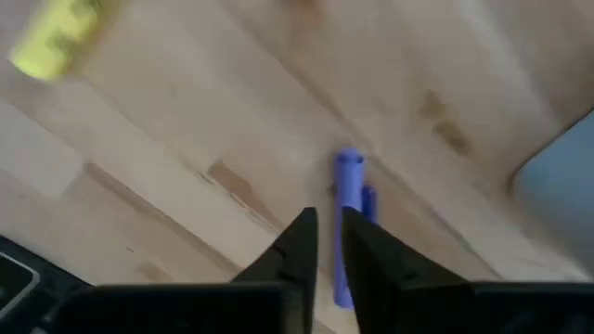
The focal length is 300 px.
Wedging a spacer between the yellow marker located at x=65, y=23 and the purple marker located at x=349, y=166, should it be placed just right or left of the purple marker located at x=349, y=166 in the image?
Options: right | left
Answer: left
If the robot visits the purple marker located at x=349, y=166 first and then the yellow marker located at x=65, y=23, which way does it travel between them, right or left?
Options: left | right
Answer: left
